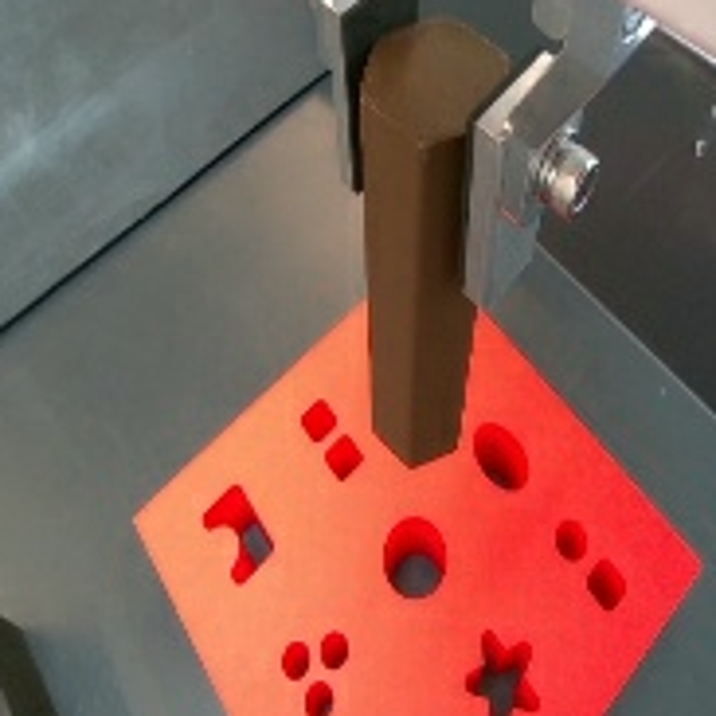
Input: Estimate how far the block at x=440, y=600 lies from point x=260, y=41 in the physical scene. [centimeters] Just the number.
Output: 40
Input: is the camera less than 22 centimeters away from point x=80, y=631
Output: No.
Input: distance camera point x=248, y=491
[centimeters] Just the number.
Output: 37
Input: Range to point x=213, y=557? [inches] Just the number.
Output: 14
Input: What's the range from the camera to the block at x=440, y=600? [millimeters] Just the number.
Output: 330
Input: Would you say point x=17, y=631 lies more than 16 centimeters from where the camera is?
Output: Yes.
